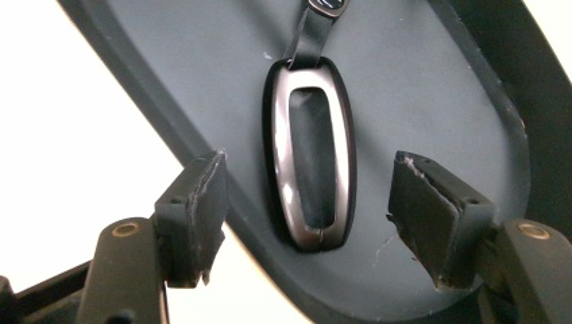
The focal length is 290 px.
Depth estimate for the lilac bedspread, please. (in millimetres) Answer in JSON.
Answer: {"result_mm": null}
is there a black key fob here
Answer in JSON.
Answer: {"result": true}
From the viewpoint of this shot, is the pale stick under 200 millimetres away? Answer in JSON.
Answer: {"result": null}
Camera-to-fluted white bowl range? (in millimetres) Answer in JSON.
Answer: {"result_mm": null}
